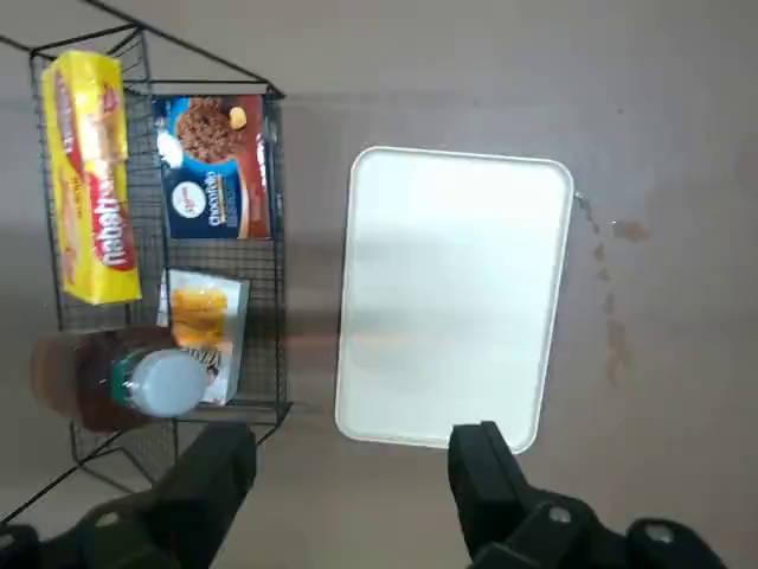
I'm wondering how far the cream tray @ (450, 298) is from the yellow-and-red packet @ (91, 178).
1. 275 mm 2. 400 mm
2. 400 mm
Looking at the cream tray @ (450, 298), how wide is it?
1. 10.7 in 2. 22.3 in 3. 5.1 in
1. 10.7 in
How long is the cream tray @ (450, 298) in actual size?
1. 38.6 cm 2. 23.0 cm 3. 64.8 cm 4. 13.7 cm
1. 38.6 cm
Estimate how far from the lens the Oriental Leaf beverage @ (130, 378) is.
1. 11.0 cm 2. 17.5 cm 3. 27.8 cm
3. 27.8 cm
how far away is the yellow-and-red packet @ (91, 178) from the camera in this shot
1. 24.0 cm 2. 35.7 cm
2. 35.7 cm
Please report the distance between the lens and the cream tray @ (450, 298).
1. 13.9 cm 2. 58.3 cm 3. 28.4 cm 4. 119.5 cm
2. 58.3 cm
